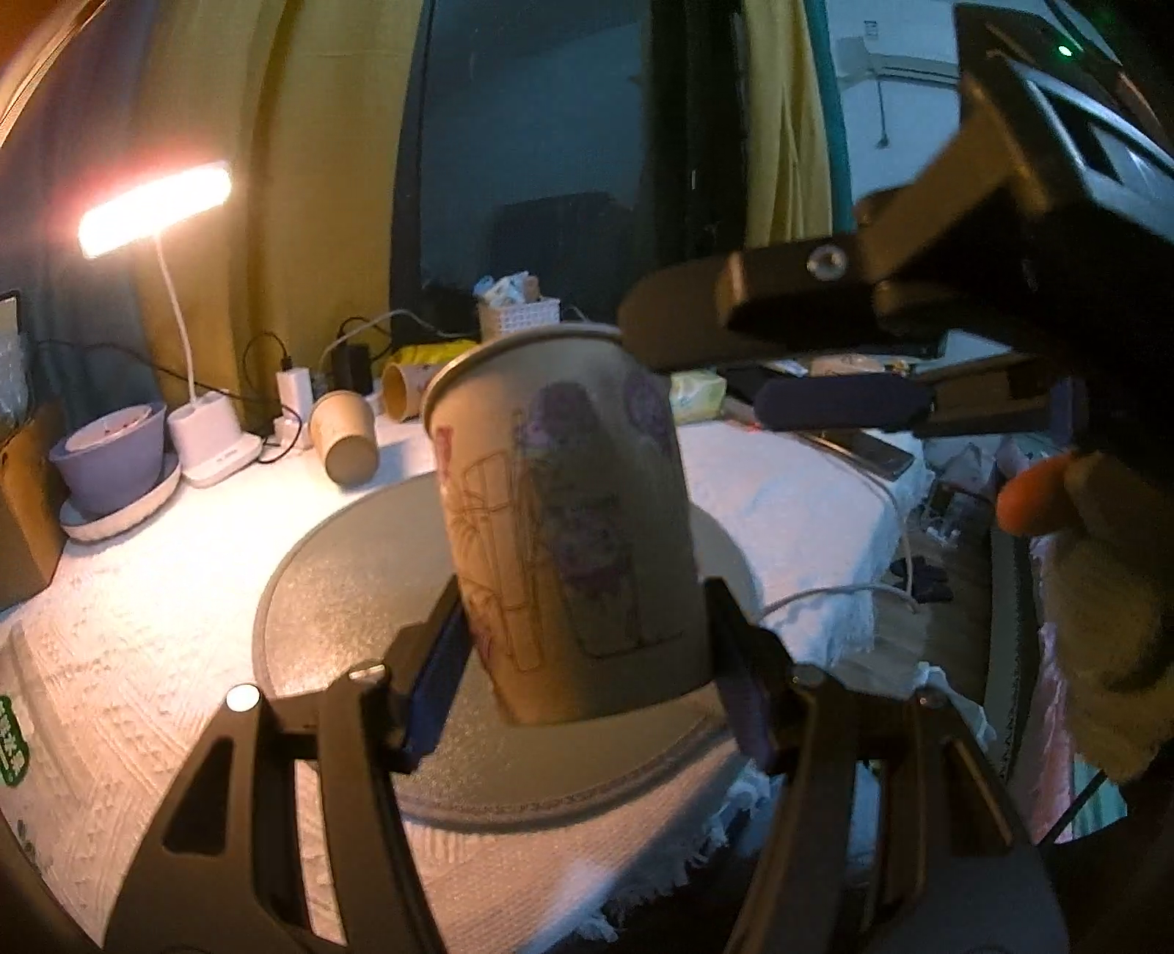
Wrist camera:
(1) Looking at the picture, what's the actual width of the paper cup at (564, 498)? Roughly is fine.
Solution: 5cm
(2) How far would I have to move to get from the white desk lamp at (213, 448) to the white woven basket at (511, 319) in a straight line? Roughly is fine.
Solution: 43cm
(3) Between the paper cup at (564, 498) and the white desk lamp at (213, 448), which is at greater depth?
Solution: the white desk lamp
